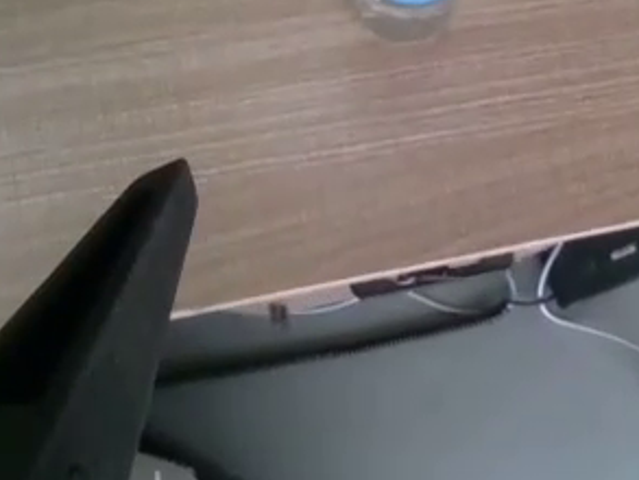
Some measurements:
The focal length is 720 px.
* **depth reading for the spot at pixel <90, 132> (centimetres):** 35
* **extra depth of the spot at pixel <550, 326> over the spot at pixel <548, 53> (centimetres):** 70
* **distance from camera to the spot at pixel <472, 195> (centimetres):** 33
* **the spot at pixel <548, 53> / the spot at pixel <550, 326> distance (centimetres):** 78
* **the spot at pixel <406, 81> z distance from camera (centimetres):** 34
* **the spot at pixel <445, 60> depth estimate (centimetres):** 35
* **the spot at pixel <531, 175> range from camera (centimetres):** 34
